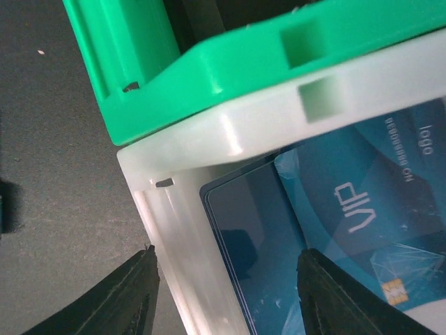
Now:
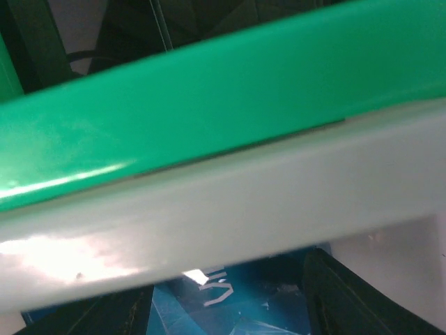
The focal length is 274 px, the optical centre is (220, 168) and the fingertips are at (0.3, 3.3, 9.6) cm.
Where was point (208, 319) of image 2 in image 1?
[352, 244]
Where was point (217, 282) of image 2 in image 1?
[360, 208]
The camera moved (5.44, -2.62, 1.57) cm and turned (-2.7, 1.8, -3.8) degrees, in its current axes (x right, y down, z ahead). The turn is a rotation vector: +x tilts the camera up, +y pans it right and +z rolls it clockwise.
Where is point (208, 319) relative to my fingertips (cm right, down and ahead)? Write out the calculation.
In image 1: (352, 244)
Lens distortion: small
Without the rotation = (352, 244) rotated by (2.7, -1.8, 3.8) degrees = (335, 237)
Parallax in x = 335 - 208 = 127 px
Pixels from centre = 335 - 220 = 115 px
Depth = (focal length * move right - pixels from centre * move ahead) / parallax = (274 * 5.44 - 115 * 1.57) / 127 = (1490.56 - 180.55) / 127 = 1310.01 / 127 = 10.3 cm
Right of the camera = (x - centre x) * depth / focal length = (208 - 220) * 10.3 / 274 = -0.5 cm
Down from the camera = (y - centre y) * depth / focal length = (319 - 168) * 10.3 / 274 = 5.7 cm
From the fingertips = (right, down, depth) - fingertips = (-0.5, 5.7, 10.3) - (0.3, 3.3, 9.6) = (-0.8, 2.4, 0.7) cm
If I closed now, would that point be between the fingertips? no
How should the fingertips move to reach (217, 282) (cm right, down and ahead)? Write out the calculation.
In image 1: (360, 208)
Lens distortion: small
Without the rotation = (360, 208) rotated by (2.7, -1.8, 3.8) degrees = (346, 203)
Parallax in x = 346 - 217 = 129 px
Pixels from centre = 346 - 220 = 126 px
Depth = (focal length * move right - pixels from centre * move ahead) / parallax = (274 * 5.44 - 126 * 1.57) / 129 = (1490.56 - 197.82) / 129 = 1292.74 / 129 = 10.0 cm
Right of the camera = (x - centre x) * depth / focal length = (217 - 220) * 10.0 / 274 = -0.1 cm
Down from the camera = (y - centre y) * depth / focal length = (282 - 168) * 10.0 / 274 = 4.2 cm
From the fingertips = (right, down, depth) - fingertips = (-0.1, 4.2, 10.0) - (0.3, 3.3, 9.6) = (-0.4, 0.9, 0.4) cm
If I closed now, would that point be between the fingertips? yes
